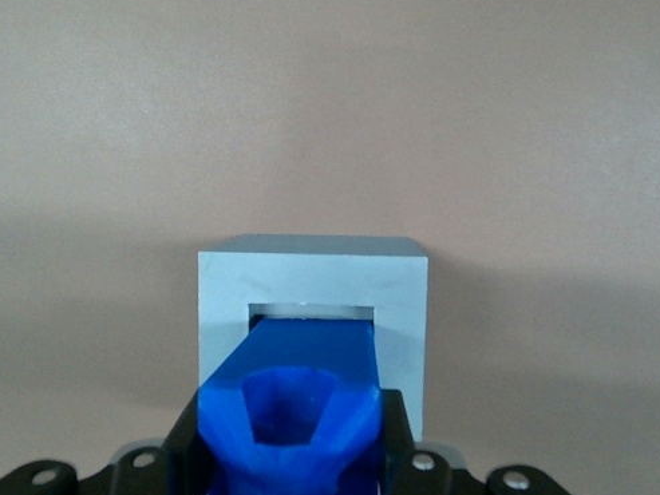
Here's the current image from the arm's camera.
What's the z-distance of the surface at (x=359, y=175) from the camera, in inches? 10.8 inches
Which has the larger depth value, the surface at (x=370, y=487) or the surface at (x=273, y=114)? the surface at (x=273, y=114)
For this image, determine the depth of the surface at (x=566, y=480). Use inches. 11.2 inches
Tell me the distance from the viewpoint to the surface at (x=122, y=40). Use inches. 10.9 inches
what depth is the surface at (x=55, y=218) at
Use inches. 11.4 inches
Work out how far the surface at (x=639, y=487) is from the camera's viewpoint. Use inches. 11.1 inches
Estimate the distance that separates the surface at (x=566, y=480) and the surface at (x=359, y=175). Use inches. 8.0 inches
